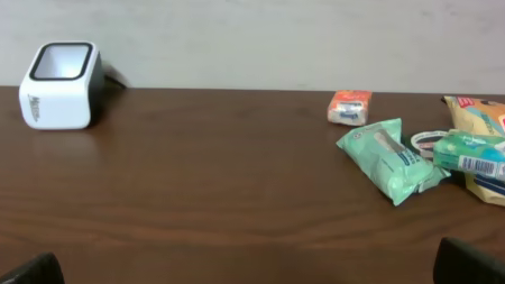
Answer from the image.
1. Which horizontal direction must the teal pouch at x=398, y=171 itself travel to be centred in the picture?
Left
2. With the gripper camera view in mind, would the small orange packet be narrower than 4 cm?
Nope
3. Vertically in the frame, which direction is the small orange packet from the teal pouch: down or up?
Up
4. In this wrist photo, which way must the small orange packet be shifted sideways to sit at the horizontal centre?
Left
